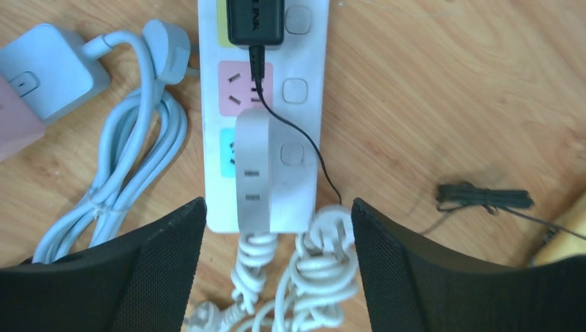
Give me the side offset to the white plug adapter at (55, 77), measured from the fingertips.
13.9 cm left
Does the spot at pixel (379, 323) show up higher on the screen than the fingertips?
no
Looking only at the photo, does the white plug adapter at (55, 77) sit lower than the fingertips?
no
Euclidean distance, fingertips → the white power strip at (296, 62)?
9.1 cm
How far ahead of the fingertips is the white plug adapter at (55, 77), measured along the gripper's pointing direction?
7.5 cm
